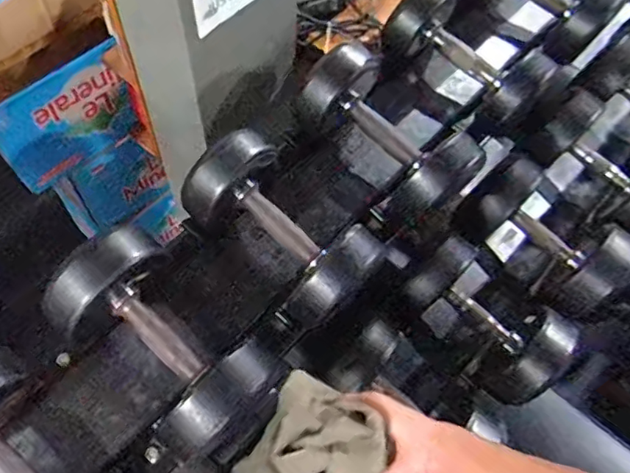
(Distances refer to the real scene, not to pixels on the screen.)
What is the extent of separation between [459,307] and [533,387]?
0.174 metres

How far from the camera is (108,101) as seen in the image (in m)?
1.160

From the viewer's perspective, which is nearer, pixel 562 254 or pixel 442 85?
pixel 442 85

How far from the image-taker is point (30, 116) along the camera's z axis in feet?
3.452

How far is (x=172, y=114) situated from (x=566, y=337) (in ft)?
2.523

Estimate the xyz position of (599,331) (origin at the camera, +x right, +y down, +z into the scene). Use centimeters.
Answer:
(83.3, 28.2, 175.0)

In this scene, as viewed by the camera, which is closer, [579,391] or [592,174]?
[592,174]

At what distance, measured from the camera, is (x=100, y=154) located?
4.133 feet

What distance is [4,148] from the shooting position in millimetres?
1069

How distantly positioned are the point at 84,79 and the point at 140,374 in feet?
2.287

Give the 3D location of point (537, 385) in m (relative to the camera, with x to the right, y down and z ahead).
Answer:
(0.364, 0.248, 0.968)

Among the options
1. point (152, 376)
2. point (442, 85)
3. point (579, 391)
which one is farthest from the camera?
point (579, 391)

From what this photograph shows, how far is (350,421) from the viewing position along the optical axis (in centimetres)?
54.8

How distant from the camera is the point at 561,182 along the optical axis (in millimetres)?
1247

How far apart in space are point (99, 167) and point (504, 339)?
96.3 cm

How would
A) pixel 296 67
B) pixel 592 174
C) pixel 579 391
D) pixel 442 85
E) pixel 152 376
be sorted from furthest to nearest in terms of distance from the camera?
pixel 579 391 → pixel 592 174 → pixel 296 67 → pixel 442 85 → pixel 152 376

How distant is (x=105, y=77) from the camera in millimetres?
1111

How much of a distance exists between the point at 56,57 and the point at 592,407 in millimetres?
1820

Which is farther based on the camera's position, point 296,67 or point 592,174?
point 592,174

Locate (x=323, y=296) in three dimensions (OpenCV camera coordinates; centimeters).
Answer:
(0.9, 7.5, 69.5)

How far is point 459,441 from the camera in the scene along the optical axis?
0.551m

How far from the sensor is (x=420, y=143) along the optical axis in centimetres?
89.5

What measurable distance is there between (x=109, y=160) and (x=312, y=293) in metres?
0.810
